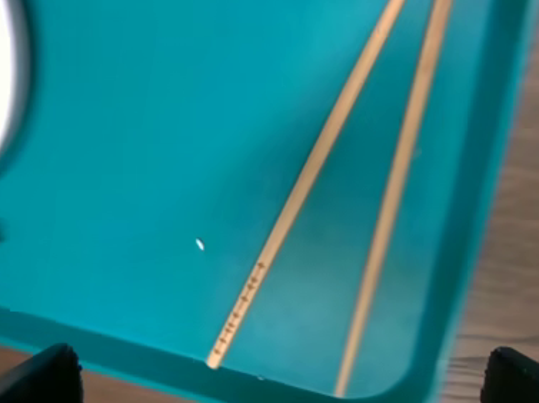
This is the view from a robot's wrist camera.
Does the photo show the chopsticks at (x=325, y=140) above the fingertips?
Yes.
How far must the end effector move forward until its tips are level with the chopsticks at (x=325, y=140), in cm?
About 13.3 centimetres.
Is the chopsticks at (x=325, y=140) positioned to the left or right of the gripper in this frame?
Right.
